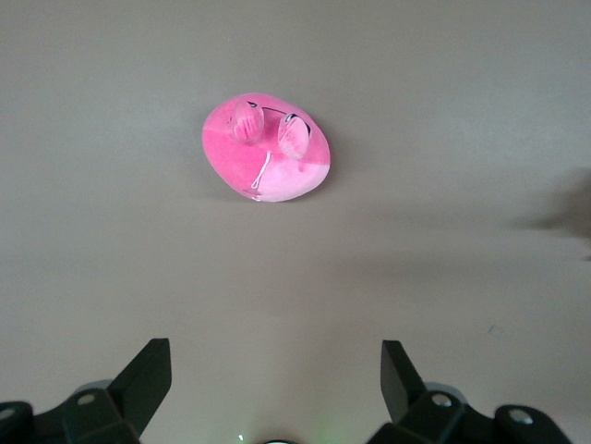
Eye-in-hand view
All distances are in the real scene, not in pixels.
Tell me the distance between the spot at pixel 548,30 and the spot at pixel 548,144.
approximately 7.0 inches
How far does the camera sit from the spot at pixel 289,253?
approximately 24.8 inches
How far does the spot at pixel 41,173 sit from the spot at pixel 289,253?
approximately 17.7 inches
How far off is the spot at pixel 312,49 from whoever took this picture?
approximately 22.5 inches
